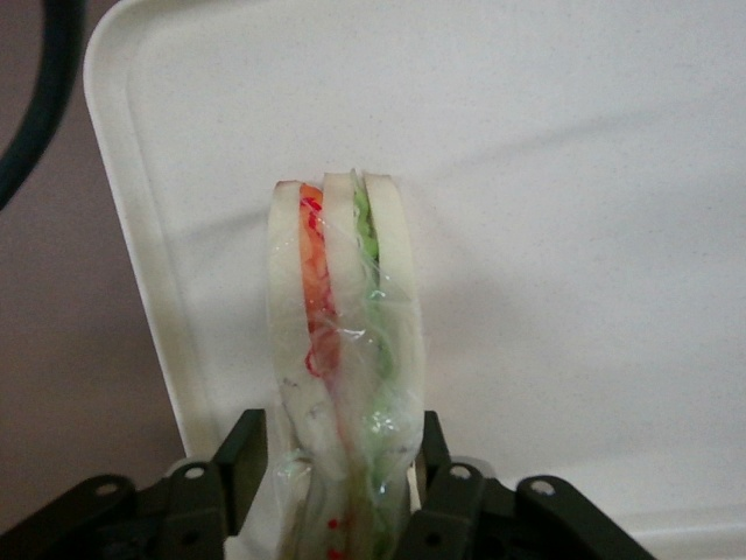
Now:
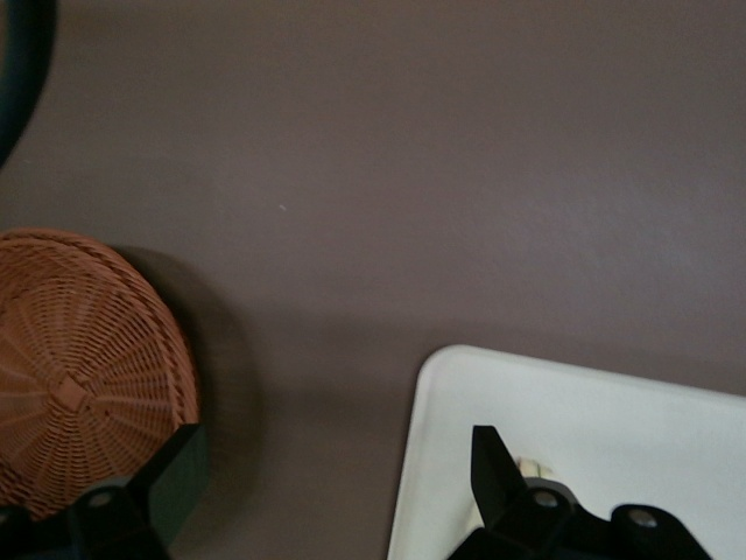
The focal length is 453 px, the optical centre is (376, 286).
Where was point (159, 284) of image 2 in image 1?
out of view
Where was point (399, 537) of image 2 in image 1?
[191, 409]
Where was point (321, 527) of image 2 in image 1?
[83, 448]
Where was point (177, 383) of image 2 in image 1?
out of view
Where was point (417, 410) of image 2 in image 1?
[119, 174]
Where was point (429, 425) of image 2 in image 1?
[154, 195]
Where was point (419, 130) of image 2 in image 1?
out of view
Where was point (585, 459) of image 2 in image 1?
[433, 132]
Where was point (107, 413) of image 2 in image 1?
out of view
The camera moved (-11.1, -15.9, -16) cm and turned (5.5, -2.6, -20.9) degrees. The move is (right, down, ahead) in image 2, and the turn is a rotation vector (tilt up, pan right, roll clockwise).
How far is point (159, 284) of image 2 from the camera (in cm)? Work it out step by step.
Same point in image 1: out of view, so can't triangulate
Depth by eye ≈ 40.5 cm
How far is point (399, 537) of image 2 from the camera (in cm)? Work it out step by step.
Same point in image 1: (191, 409)
Lens distortion: small
Corrected for the turn = (191, 409) rotated by (-5.5, 2.6, 20.9) degrees = (171, 381)
Disparity in x = 171 − 399 = -228 px
Pixels from centre = 171 − 376 = -205 px
Depth = (focal length × move right − pixels from centre × move ahead) / disparity = (453 × (-11.1) − (-205) × (-16)) / (-228) = (-5028.3 − 3280) / (-228) = -8308.3 / (-228) = 36.4 cm
